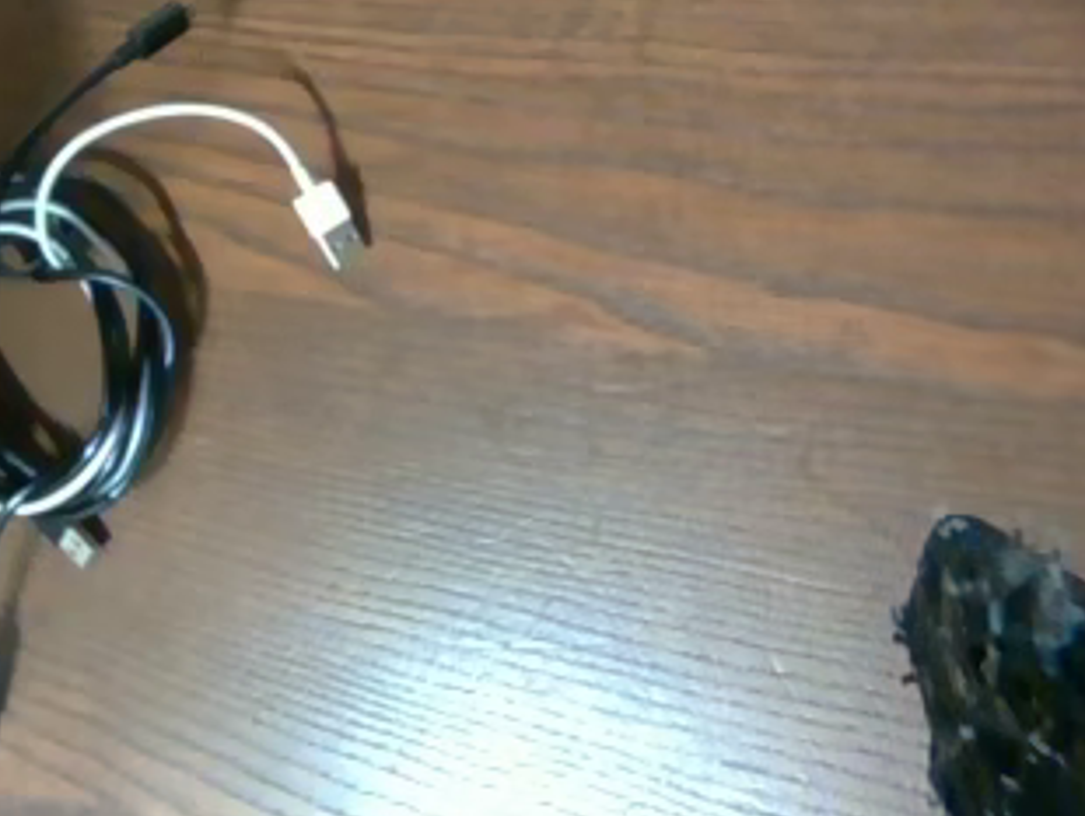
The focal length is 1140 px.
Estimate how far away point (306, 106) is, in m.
0.381
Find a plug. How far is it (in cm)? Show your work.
Pixel: (323, 211)
Endpoints: (312, 187), (351, 266)
Span in pixels = √((351 - 312)² + (266 - 187)²) = 88 px
Real span ≈ 2.8 cm
Depth = focal length × real span / span in pixels = 1140 × 2.8 / 88 = 36.3 cm
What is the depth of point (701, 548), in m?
0.317
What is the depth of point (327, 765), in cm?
35.4
